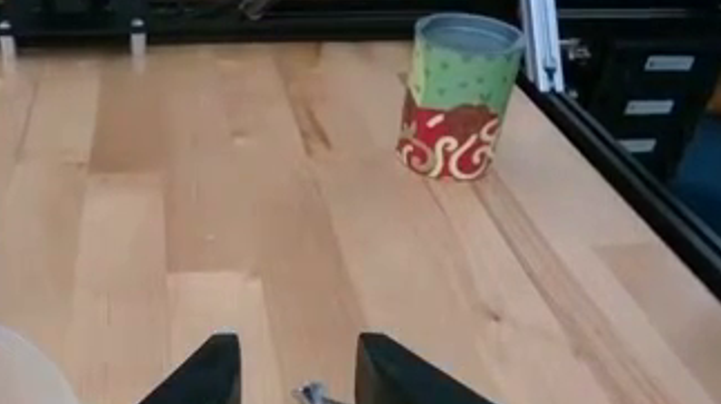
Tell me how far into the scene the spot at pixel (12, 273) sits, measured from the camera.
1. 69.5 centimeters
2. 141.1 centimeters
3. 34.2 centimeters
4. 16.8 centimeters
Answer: 3
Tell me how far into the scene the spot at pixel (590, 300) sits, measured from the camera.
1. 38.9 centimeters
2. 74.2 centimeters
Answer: 1
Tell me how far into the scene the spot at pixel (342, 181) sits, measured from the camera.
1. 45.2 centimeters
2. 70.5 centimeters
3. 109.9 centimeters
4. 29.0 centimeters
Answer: 1
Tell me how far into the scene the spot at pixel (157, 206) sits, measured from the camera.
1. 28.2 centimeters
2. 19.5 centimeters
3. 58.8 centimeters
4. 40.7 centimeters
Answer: 4
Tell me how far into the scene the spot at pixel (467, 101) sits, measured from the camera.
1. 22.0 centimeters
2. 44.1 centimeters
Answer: 2
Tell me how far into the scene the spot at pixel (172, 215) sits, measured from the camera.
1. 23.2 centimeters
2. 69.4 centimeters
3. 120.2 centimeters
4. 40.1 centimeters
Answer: 4
